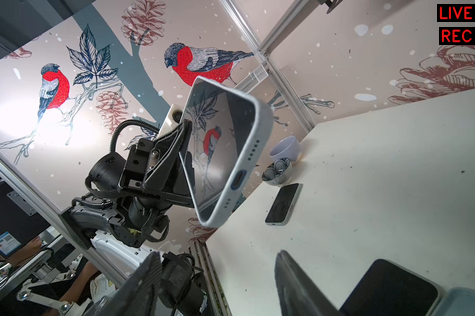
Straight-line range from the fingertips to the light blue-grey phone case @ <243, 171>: 2 inches.
